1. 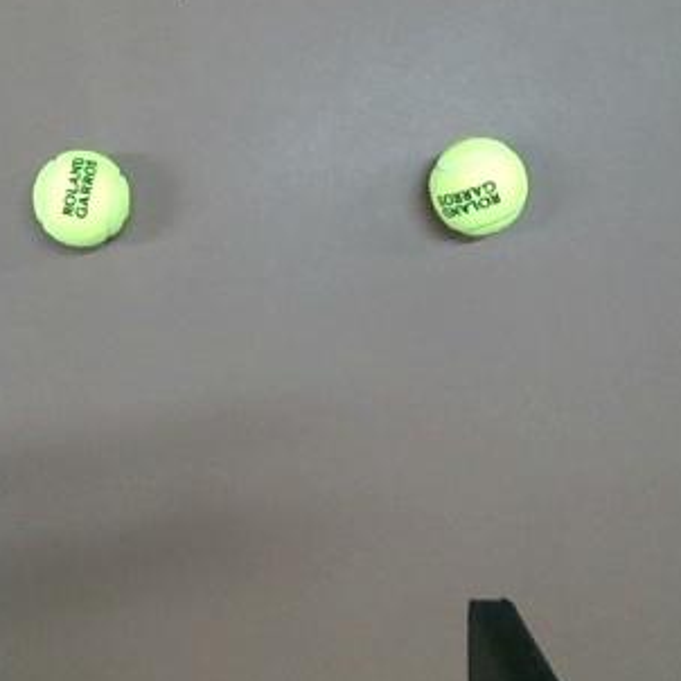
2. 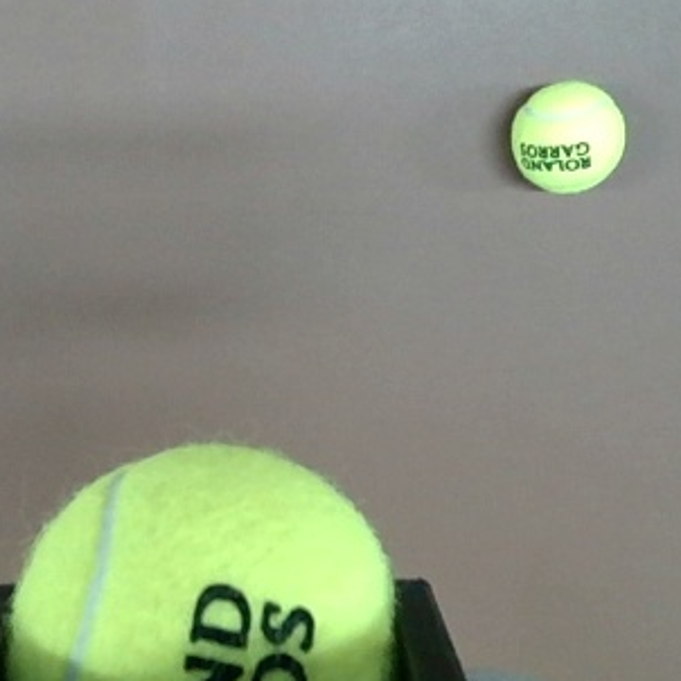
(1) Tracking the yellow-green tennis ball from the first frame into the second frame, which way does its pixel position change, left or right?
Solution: right
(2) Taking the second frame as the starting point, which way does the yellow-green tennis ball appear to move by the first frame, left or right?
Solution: left
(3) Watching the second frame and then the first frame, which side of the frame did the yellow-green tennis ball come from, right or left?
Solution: right
